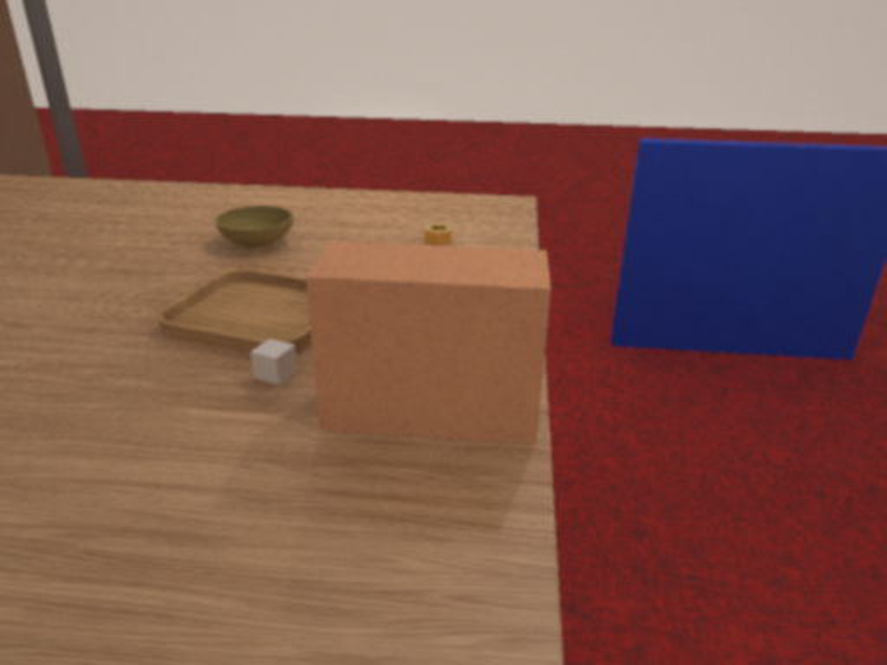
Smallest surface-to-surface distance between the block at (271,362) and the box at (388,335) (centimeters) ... 5.0
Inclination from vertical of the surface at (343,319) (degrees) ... 0
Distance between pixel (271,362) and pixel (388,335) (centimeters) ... 16.2
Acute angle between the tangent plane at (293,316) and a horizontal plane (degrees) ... 0
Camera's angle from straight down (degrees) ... 62
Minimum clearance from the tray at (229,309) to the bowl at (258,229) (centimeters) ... 9.1
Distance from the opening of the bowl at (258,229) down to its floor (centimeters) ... 3.3
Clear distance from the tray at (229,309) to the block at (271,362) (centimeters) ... 1.1
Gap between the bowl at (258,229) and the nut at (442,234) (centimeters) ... 18.9
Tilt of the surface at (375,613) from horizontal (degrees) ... 0
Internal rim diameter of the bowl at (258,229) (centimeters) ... 10.3
